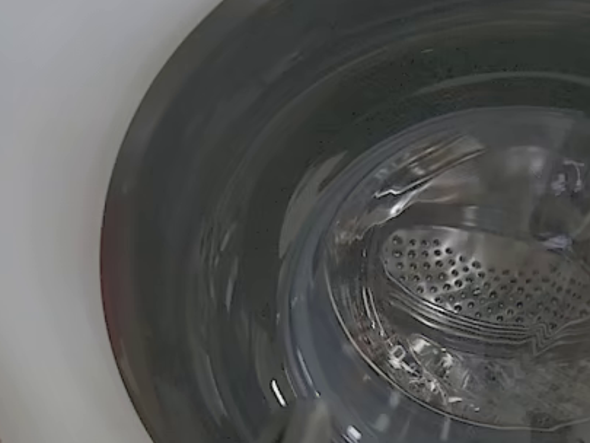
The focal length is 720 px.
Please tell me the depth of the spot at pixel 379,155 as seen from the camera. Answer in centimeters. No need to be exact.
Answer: 40
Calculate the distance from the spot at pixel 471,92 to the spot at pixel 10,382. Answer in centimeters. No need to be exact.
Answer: 38
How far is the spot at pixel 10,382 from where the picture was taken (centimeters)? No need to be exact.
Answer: 54
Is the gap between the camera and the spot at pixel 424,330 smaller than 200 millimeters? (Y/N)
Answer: N
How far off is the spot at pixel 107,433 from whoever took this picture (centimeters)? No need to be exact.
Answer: 54
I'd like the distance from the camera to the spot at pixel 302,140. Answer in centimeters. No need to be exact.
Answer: 39
